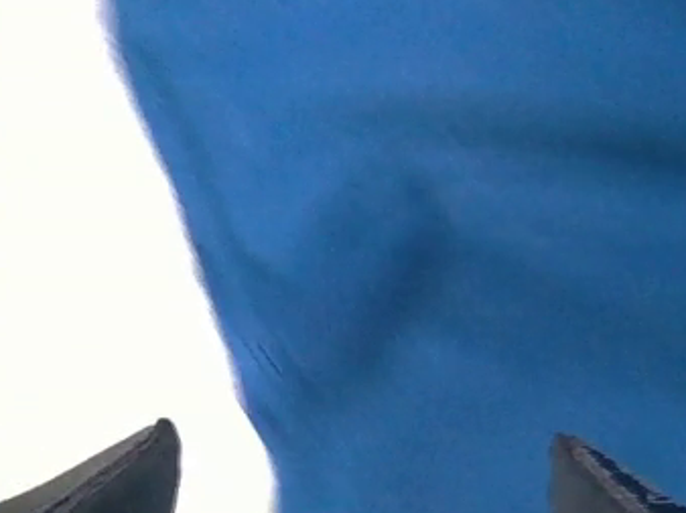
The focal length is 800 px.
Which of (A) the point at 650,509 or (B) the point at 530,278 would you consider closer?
(A) the point at 650,509

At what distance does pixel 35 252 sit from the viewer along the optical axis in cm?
23.5

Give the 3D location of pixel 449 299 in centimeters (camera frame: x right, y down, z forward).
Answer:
(2.7, 1.1, 20.2)

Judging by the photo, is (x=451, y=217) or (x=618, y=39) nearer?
(x=618, y=39)

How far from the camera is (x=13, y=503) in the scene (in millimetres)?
102

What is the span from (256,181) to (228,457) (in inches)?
3.46

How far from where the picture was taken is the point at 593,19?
17.2cm

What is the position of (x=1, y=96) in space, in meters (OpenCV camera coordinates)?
(-0.090, -0.042, 0.221)

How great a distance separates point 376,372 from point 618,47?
0.10 metres

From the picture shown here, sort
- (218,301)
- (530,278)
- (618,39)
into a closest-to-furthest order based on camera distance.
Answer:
1. (618,39)
2. (530,278)
3. (218,301)

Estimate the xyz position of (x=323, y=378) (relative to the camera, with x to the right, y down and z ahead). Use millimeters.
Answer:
(-5, 34, 220)

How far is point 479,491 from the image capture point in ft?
0.71

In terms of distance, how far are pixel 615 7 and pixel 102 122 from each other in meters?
0.13

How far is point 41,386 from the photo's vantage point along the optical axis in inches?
9.89

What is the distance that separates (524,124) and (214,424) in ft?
0.41

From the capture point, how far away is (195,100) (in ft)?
0.67

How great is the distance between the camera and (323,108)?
0.20m

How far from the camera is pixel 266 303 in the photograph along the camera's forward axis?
0.22 m

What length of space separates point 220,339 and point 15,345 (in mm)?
70

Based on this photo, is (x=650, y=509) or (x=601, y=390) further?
(x=601, y=390)

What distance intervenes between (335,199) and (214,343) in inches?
2.31

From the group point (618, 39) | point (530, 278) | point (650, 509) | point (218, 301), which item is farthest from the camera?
point (218, 301)

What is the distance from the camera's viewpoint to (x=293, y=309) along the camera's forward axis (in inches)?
8.47
